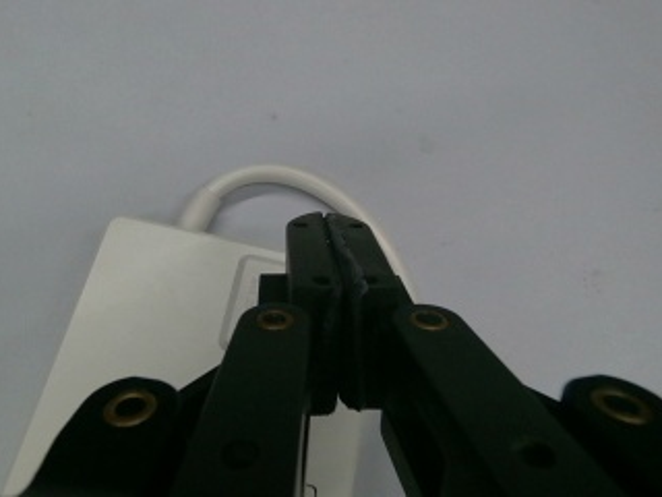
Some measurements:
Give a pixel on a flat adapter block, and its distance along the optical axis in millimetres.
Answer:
[166, 342], 121 millimeters
